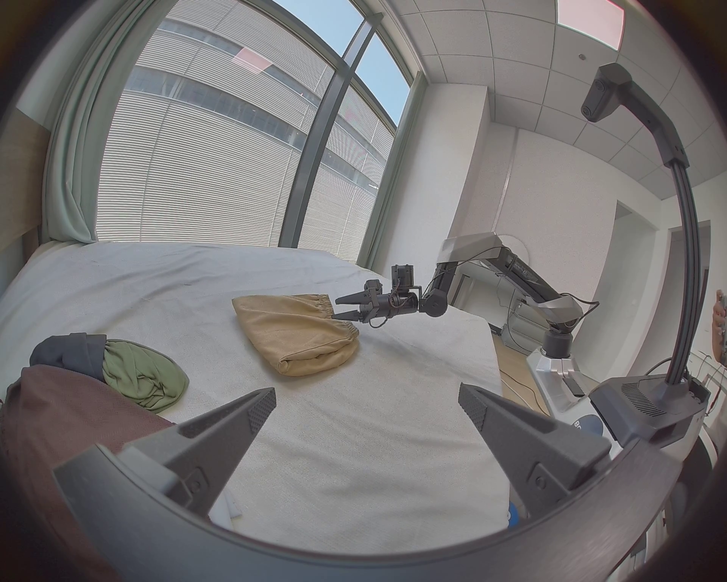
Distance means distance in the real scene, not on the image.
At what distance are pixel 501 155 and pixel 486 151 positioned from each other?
0.735 feet

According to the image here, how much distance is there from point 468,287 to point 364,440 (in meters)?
2.706

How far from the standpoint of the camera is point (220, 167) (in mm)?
890

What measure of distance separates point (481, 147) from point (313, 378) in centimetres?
301.4

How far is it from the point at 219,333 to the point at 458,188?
2312 mm

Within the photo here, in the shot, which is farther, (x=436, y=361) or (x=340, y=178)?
(x=340, y=178)

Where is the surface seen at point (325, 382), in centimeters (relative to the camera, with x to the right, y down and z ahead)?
(-6.8, 16.2, 32.9)

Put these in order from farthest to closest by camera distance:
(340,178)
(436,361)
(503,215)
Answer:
(503,215) > (340,178) > (436,361)

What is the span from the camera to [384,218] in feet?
7.065

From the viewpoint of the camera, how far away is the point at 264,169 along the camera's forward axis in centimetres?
114.5

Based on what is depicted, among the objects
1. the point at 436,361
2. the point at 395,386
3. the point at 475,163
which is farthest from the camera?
the point at 475,163

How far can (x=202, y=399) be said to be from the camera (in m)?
0.203

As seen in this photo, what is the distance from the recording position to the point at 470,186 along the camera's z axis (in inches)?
80.09

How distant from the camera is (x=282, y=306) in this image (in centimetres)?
44.2

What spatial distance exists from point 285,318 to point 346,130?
6.137 feet

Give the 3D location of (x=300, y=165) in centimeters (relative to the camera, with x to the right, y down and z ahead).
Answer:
(-49.8, -98.8, 134.5)

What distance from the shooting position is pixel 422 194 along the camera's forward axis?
1.999 m

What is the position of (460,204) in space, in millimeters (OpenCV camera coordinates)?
(1078, -959, 1935)

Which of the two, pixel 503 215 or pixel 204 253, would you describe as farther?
pixel 503 215

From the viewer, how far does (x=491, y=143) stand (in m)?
2.067

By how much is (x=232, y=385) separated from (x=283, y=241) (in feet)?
4.710

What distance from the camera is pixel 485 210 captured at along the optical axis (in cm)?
228.4
